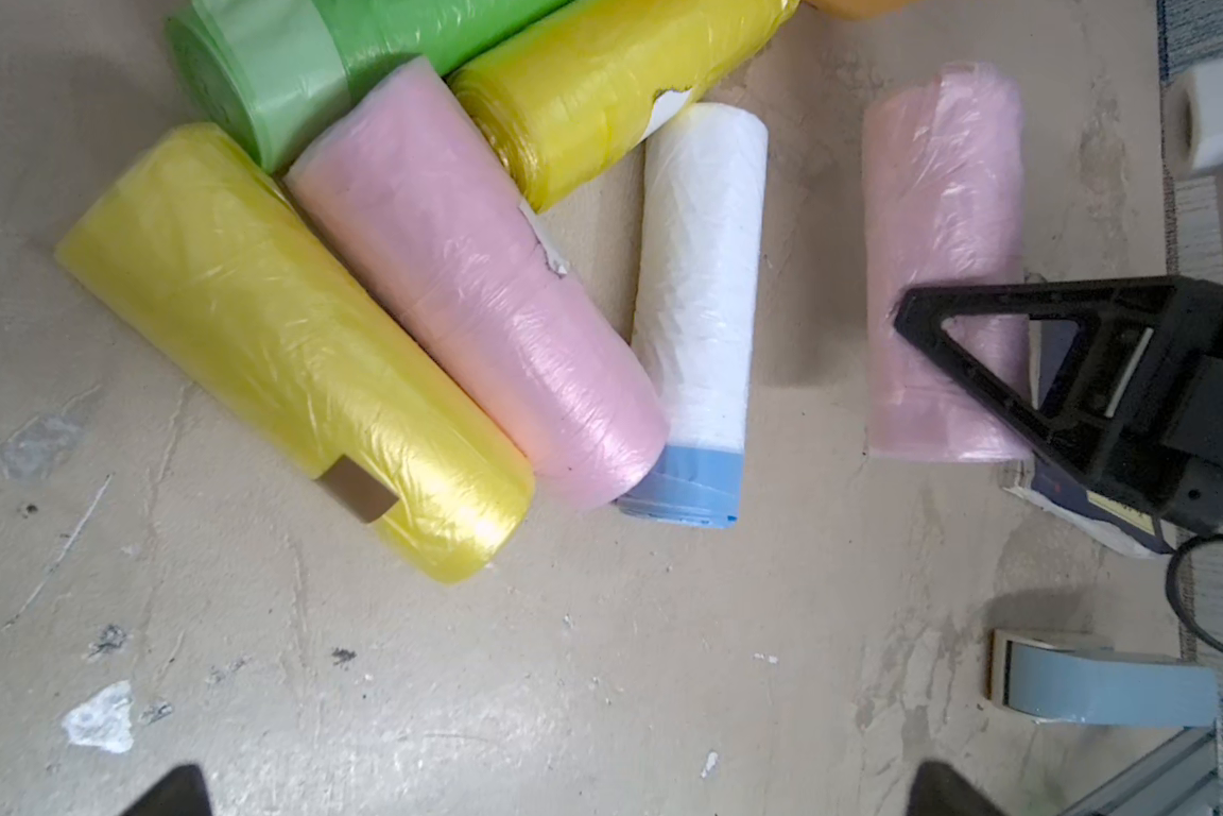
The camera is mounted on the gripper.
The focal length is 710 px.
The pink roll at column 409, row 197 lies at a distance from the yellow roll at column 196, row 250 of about 5.3 centimeters.
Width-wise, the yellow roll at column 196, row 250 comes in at 4.2 centimeters.
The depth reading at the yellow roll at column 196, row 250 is 16.5 centimeters.
